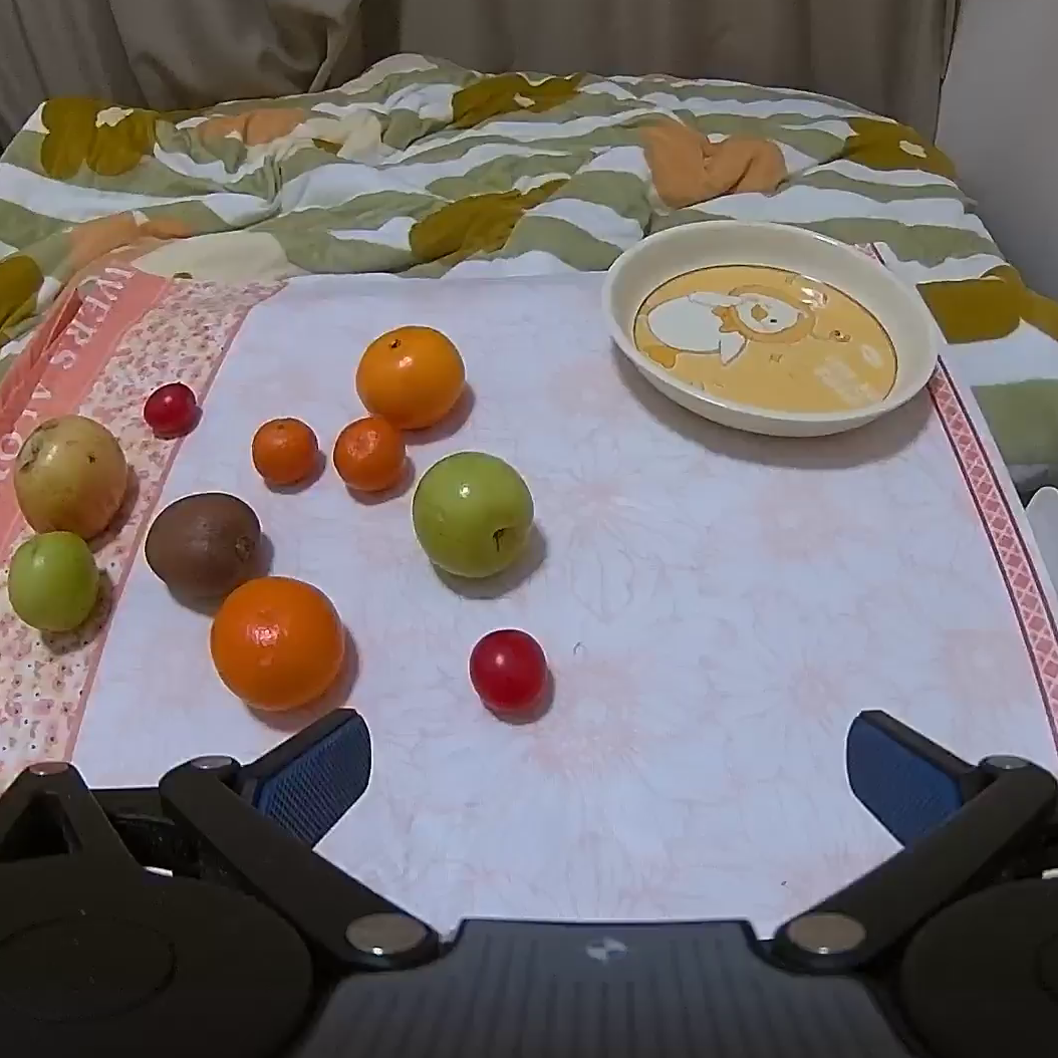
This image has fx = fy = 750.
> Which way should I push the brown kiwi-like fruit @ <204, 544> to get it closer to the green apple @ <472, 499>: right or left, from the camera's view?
Right
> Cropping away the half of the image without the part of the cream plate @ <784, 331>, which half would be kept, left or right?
Right
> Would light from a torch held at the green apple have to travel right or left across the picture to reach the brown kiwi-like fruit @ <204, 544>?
Left
